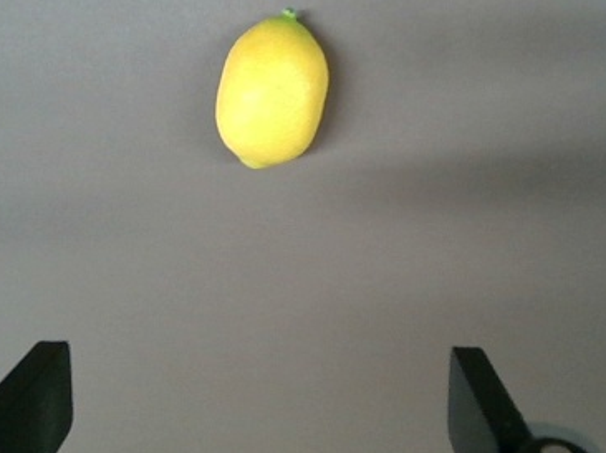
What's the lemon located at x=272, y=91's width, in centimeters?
6.0cm.
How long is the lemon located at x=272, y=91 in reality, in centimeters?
9.4cm.
